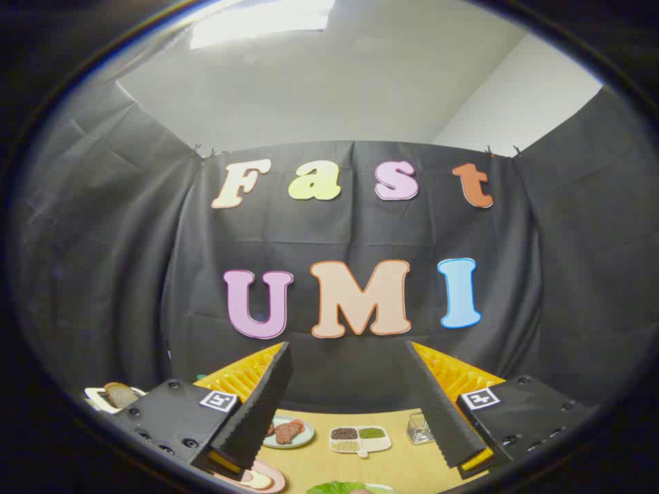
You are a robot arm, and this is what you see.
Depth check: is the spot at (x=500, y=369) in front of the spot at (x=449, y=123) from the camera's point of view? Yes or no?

yes

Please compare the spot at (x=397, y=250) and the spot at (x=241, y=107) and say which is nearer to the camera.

spot at (x=397, y=250)

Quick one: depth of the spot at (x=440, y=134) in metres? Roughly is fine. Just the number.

2.16

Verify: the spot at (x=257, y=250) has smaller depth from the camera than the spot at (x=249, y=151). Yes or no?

yes

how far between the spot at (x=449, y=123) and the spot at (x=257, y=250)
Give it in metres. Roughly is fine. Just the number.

2.52

